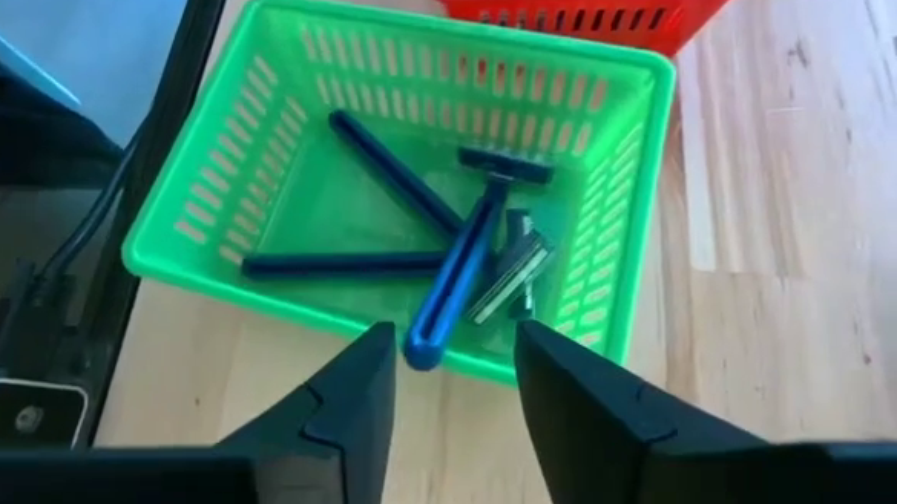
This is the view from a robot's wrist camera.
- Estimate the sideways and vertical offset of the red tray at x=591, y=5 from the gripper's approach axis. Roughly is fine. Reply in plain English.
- In the end effector's frame, pointing the fingers straight at the red tray at x=591, y=5 calls for a shift of 0.05 m to the right and 0.08 m up.
